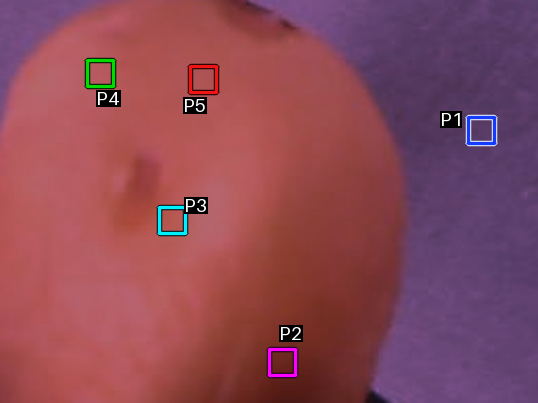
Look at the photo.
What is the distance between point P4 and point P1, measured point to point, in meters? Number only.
0.281

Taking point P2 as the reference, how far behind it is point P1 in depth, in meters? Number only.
0.268

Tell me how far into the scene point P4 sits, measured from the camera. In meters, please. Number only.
0.091

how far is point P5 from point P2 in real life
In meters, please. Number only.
0.028

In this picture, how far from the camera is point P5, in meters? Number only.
0.090

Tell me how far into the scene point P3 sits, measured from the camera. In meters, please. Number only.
0.083

